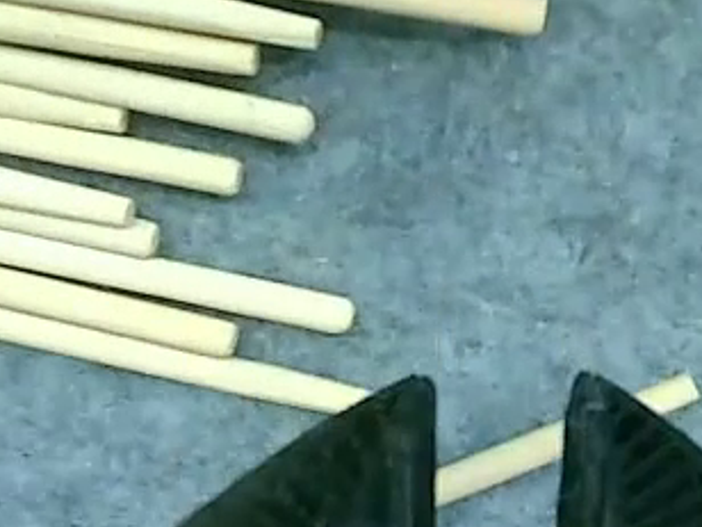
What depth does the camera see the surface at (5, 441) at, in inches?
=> approx. 7.2 in
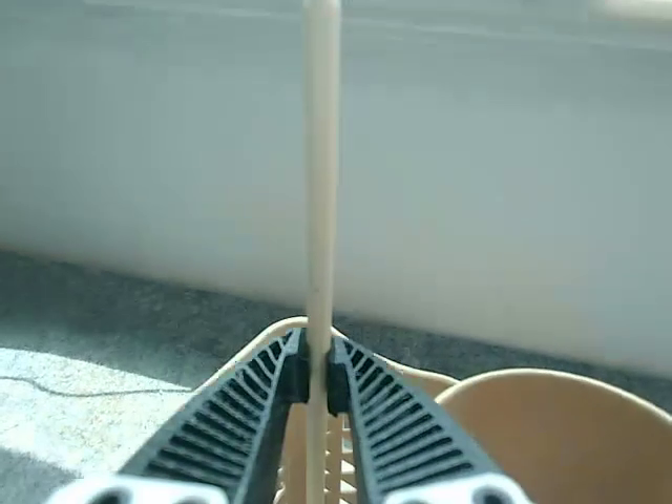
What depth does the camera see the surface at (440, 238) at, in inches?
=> approx. 14.4 in
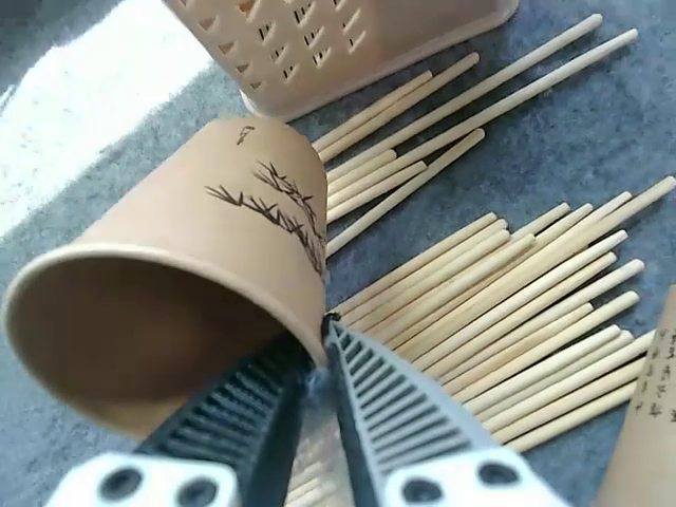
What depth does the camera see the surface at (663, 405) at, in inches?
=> approx. 6.2 in
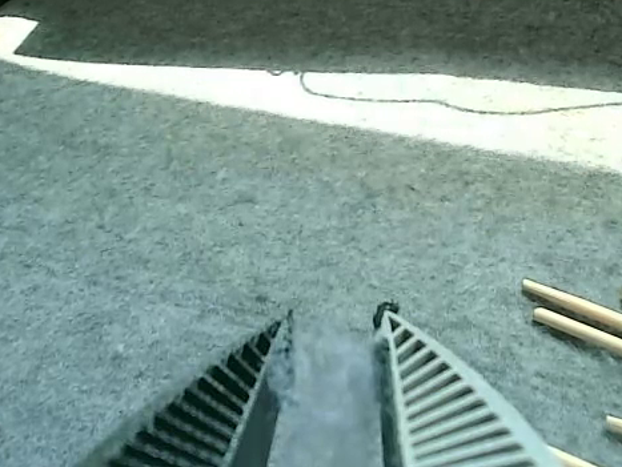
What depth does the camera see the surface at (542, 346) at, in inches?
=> approx. 8.9 in
